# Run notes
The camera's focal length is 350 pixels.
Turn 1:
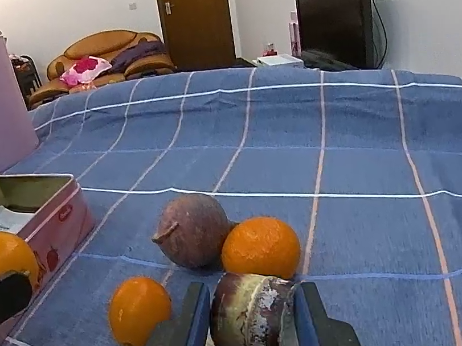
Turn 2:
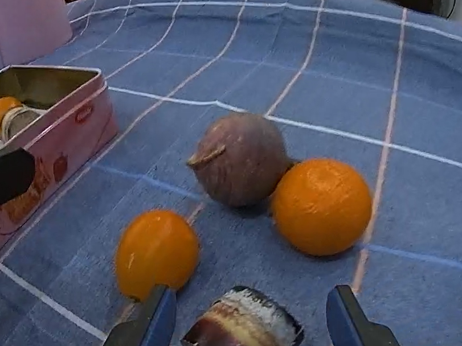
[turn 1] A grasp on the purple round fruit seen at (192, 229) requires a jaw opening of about 4cm.
